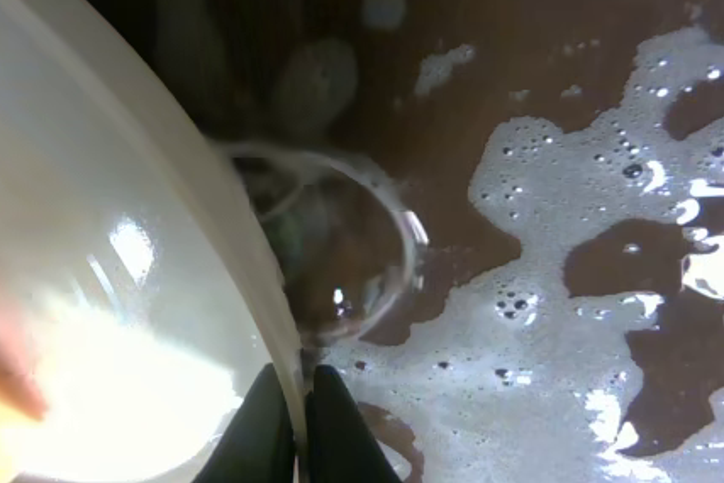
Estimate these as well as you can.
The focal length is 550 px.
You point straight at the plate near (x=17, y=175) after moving 4 cm to the left and 4 cm up.
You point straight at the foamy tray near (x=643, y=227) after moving 5 cm to the right and 4 cm up.
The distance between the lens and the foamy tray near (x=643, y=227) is 7 cm.
